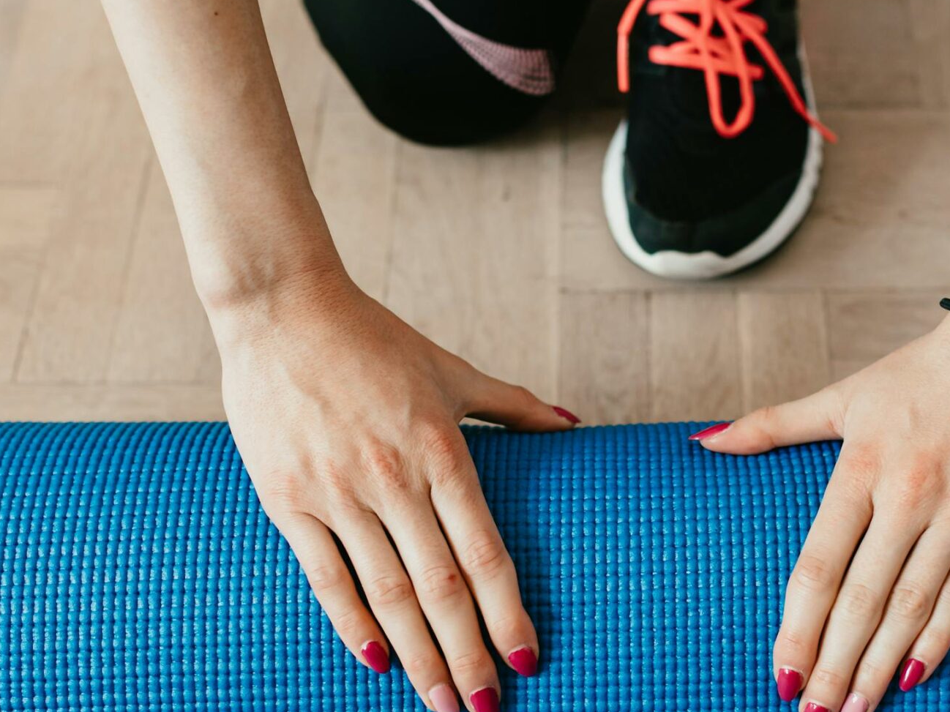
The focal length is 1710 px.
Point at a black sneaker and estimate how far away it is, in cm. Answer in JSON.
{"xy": [712, 80], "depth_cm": 78.3}
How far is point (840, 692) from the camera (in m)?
0.54
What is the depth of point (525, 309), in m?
0.80
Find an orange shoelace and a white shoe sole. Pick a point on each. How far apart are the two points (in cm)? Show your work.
Orange shoelace: pixel (702, 7), depth ≈ 79.8 cm
White shoe sole: pixel (712, 260), depth ≈ 79.2 cm
Gap in the image plane ≈ 11.9 cm
Depth gap = 79.8 - 79.2 = 0.6 cm
Distance = √(gap in the image plane² + depth gap²) = √(11.9² + 0.6²) = 11.9 cm
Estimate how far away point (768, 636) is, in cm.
53.9
